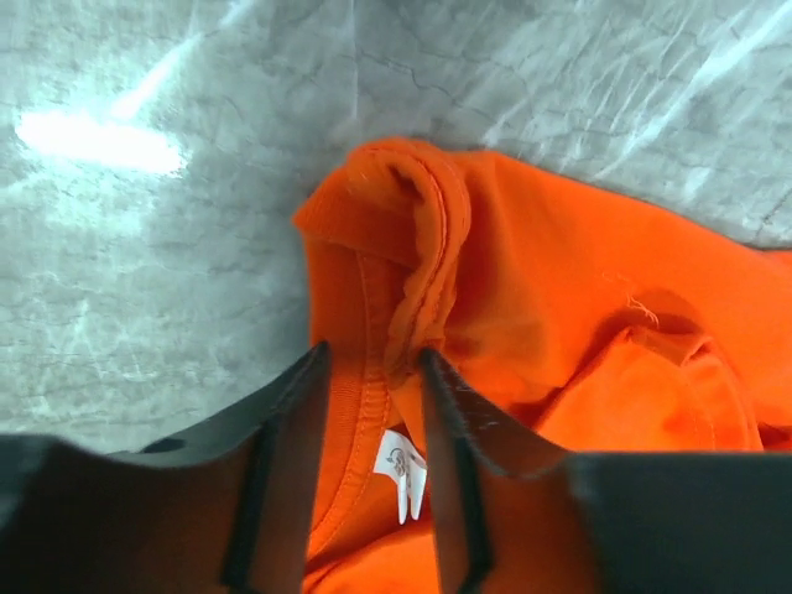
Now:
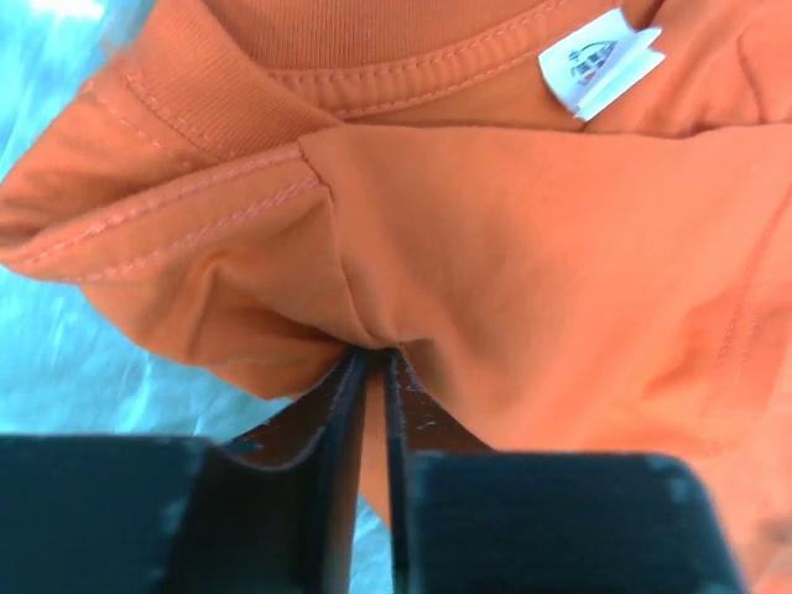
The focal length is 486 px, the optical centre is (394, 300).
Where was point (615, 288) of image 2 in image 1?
out of view
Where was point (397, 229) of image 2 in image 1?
out of view
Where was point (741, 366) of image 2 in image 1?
out of view
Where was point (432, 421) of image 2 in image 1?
on the gripper
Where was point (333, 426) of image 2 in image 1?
on the gripper
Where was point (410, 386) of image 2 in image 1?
on the gripper
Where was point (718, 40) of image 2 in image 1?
out of view
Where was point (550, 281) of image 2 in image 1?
out of view
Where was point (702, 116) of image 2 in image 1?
out of view
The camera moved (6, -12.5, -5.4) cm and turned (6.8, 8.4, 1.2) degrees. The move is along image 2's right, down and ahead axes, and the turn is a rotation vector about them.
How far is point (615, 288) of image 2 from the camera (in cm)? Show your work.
Same point in image 1: out of view, so can't triangulate
Estimated depth ≈ 15.6 cm
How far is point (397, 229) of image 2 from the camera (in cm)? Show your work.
Same point in image 1: out of view, so can't triangulate
Estimated depth ≈ 12.5 cm
